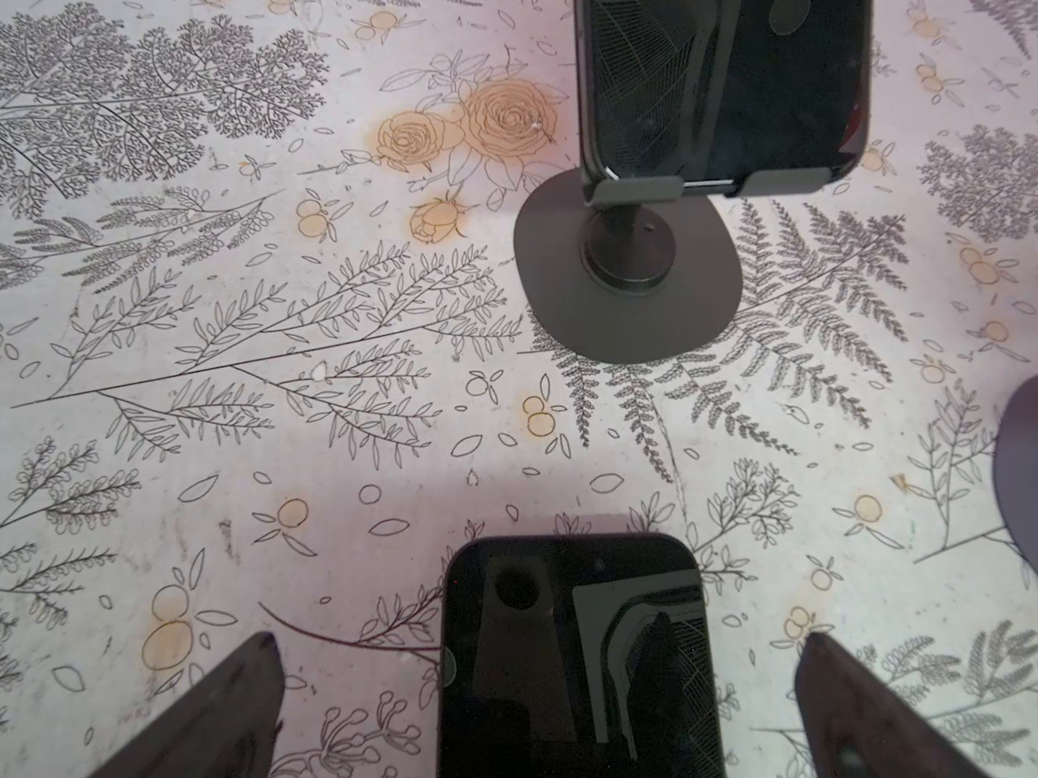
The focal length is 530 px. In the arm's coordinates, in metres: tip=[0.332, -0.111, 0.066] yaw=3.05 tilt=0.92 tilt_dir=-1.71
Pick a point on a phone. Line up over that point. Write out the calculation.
Phone: at (578, 697)
Going straight down, the gripper lands at: (536, 643)
Gap right in the image ≈ 0.010 m
Gap up in the image ≈ -0.011 m
Image right, in the arm's axes = (cos(yaw), sin(yaw)) = (cos(3.05), sin(3.05)) = (-0.996, 0.091)
Image up, in the arm's axes = (-sin(yaw), cos(yaw)) = (-0.091, -0.996)
Move = gap right × image right + gap up × image up = 0.010 × (-0.996, 0.091) + (-0.011) × (-0.091, -0.996) = (-0.009, 0.012) m
Target = tip + move = (0.332, -0.111) + (-0.009, 0.012) = (0.323, -0.099) m
Length of the move = √((-0.009)² + 0.012²) = 0.015 m
Lined up before moving (within 0.02 m)? 0.015 < 0.02, so yes
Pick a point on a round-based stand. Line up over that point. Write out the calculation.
Round-based stand: at (630, 277)
Going straight down, the gripper lands at: (536, 643)
Gap right in the image ≈ 0.031 m
Gap up in the image ≈ 0.105 m
Image right, in the arm's axes = (cos(yaw), sin(yaw)) = (cos(3.05), sin(3.05)) = (-0.996, 0.091)
Image up, in the arm's axes = (-sin(yaw), cos(yaw)) = (-0.091, -0.996)
Move = gap right × image right + gap up × image up = 0.031 × (-0.996, 0.091) + 0.105 × (-0.091, -0.996) = (-0.040, -0.102) m
Target = tip + move = (0.332, -0.111) + (-0.040, -0.102) = (0.292, -0.213) m
Length of the move = √((-0.040)² + (-0.102)²) = 0.110 m
Lined up before moving (within 0.02 m)? 0.110 ≥ 0.02, so no
